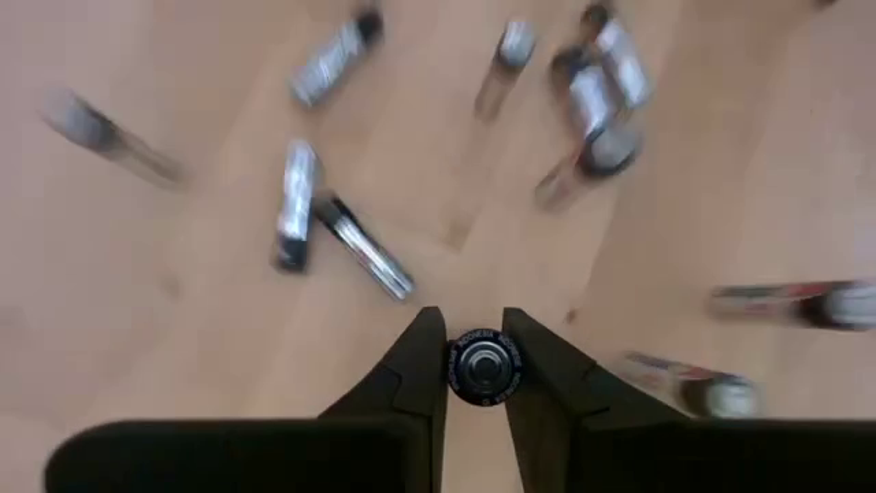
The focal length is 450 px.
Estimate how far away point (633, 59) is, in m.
0.18
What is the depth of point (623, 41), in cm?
17.8
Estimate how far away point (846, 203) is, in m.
0.18
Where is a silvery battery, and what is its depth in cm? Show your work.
Pixel: (303, 162)
Edges: (288, 269), (305, 142)
Apparent size = sqrt((305 - 288)^2 + (269 - 142)^2) = 128 px
True size: about 4.4 cm
Depth = focal length * true size / apparent size = 450 * 4.4 / 128 = 15.5 cm
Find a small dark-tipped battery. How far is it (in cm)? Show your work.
Pixel: (333, 212)
Edges: (319, 198), (408, 295)
Apparent size = sqrt((408 - 319)^2 + (295 - 198)^2) = 132 px
True size: about 4.5 cm
Depth = focal length * true size / apparent size = 450 * 4.5 / 132 = 15.3 cm
